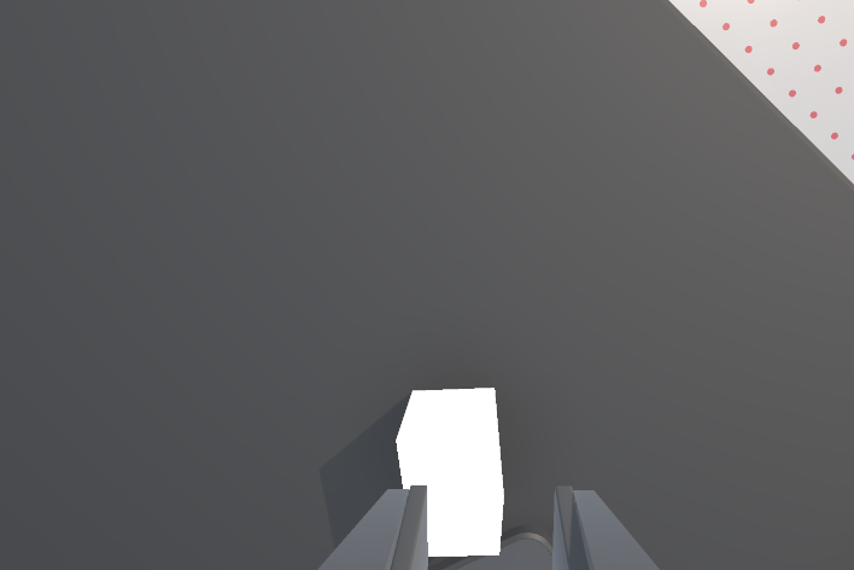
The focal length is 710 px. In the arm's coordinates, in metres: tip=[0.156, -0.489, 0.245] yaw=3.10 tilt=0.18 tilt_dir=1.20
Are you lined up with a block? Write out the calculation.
Block: at (455, 467)
Spot straight below the gripper: (522, 202)
Error right in the picture ≈ -0.021 m
Error up in the picture ≈ -0.092 m
Picture right, in the arm's axes = (cos(yaw), sin(yaw)) = (cos(3.10), sin(3.10)) = (-0.999, 0.042)
Picture up, in the arm's axes = (-sin(yaw), cos(yaw)) = (-0.042, -0.999)
Move = error right * picture right + error up * picture up = -0.021 * (-0.999, 0.042) + (-0.092) * (-0.042, -0.999) = (0.025, 0.091) m
New position = tip + move = (0.156, -0.489) + (0.025, 0.091) = (0.181, -0.398) m
Distance to move = sqrt(0.025^2 + 0.091^2) = 0.094 m
Lined up (within 0.02 m)? 0.094 >= 0.02, so no
